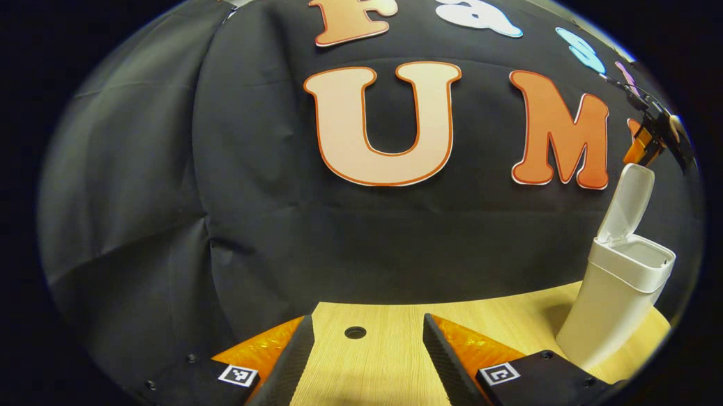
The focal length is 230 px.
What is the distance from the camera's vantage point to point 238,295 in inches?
19.09

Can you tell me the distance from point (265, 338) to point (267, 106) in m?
0.57

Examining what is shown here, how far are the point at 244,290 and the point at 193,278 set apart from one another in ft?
0.53

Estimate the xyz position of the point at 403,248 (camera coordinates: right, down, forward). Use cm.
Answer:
(10.4, 12.7, 53.5)

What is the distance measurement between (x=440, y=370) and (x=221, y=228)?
0.53m

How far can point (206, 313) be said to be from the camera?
0.39 m

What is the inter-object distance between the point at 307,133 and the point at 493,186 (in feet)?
1.53

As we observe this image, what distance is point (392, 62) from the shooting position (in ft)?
1.39

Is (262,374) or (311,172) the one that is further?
(311,172)

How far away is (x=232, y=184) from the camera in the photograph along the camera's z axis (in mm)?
461

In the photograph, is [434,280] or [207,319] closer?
[207,319]

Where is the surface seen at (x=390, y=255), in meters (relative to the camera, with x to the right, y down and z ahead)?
(0.073, 0.152, 0.548)

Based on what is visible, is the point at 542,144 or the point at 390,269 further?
the point at 390,269

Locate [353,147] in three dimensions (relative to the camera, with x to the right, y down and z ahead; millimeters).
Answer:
(-18, -144, 491)

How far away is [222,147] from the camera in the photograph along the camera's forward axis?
0.43 m

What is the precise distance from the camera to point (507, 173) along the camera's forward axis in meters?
0.43

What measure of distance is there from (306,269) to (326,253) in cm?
9.8

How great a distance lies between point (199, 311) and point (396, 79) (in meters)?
0.77

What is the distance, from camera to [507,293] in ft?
1.72

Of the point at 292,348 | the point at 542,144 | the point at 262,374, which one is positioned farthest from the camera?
the point at 542,144

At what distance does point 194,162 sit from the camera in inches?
15.20

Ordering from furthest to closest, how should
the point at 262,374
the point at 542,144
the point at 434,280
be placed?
the point at 434,280 > the point at 542,144 > the point at 262,374

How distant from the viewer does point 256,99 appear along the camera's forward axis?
467 mm
